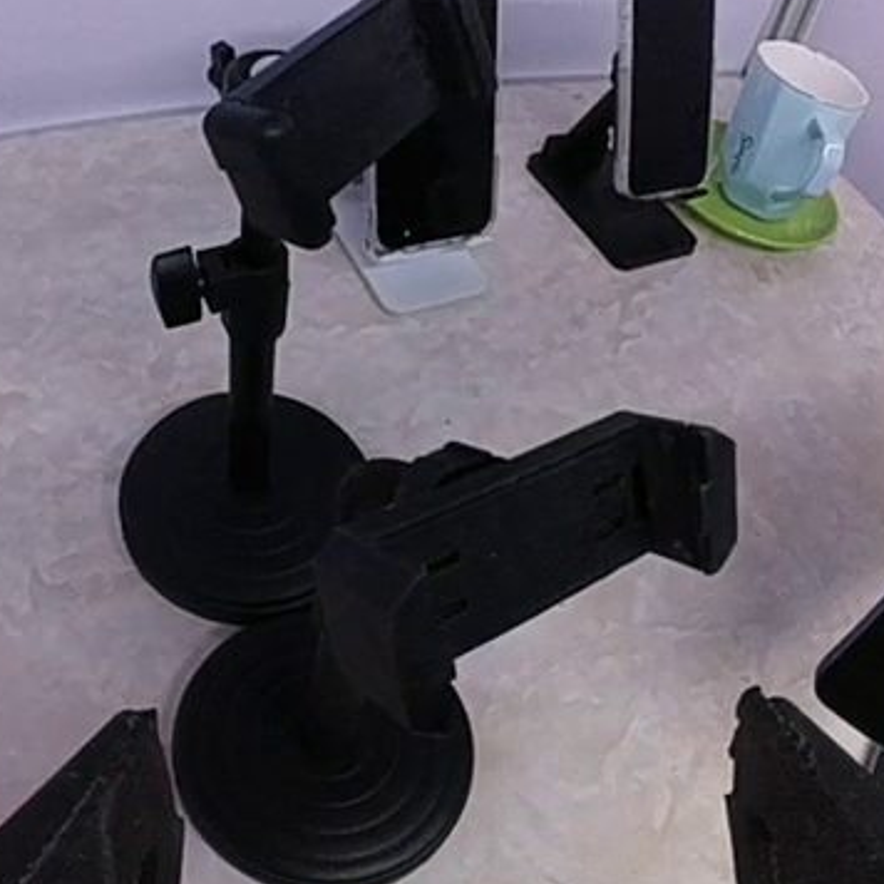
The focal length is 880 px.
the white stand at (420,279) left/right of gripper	left
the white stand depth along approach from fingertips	38.4 cm
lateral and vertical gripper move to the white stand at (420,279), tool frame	1.1 cm left; 10.7 cm down
